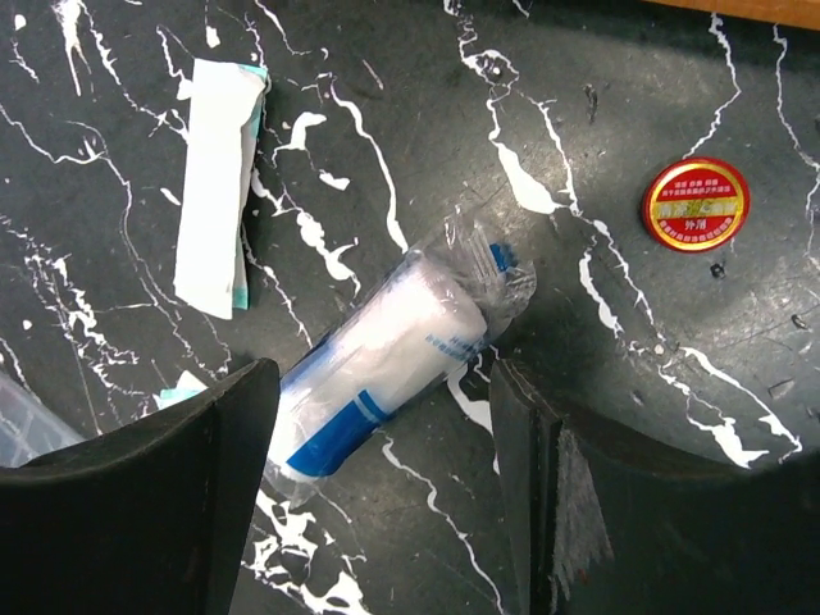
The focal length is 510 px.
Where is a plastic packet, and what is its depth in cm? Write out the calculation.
Pixel: (456, 288)
Opposite edges: (349, 319), (419, 392)
Apparent size = √((419 − 349)² + (392 − 319)²) = 101 px
Real size ≈ 3.0 cm
Depth = focal length × real size ÷ apparent size = 510 × 3.0 ÷ 101 = 15.1 cm
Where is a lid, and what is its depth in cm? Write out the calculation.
Pixel: (696, 204)
Opposite edges: (697, 158), (697, 251)
Apparent size = 251 − 158 = 93 px
Real size ≈ 2.5 cm
Depth = focal length × real size ÷ apparent size = 510 × 2.5 ÷ 93 = 13.7 cm
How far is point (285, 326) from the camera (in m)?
0.188
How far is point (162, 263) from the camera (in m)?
0.199
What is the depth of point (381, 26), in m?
0.159
